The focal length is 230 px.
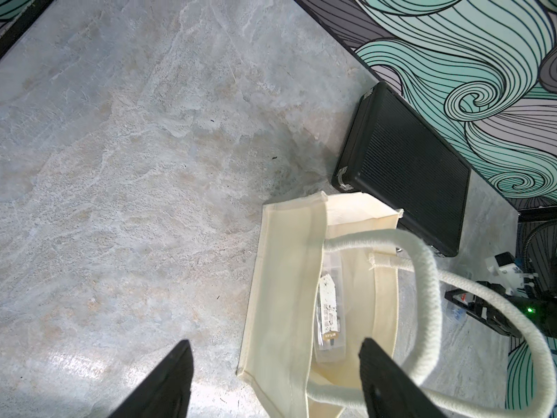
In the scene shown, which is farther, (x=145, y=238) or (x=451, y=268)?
(x=451, y=268)

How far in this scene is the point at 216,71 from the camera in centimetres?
38.1

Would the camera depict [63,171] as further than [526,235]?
No

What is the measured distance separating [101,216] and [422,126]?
1.892 feet

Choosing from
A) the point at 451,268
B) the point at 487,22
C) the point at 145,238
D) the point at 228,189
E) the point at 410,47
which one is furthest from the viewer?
the point at 451,268

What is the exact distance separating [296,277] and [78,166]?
0.965 feet

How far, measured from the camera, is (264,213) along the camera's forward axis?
0.376 m

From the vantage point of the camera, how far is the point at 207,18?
0.388 meters

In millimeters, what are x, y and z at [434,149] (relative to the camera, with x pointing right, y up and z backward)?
(326, 116, -493)

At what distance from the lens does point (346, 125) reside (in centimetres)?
48.2

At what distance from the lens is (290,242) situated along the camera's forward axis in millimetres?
289

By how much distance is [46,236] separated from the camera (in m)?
0.266

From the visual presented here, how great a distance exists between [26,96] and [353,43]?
22.68 inches

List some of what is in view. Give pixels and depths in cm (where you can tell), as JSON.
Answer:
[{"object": "clear case", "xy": [329, 315]}, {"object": "canvas bag", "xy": [287, 272], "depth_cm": 27.9}, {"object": "black ribbed briefcase", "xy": [406, 169], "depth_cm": 44.9}]

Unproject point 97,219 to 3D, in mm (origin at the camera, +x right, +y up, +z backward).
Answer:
(-225, -13, -288)

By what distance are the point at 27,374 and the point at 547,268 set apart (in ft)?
3.834

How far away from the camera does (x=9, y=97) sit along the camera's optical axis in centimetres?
27.1

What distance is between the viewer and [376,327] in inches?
11.38
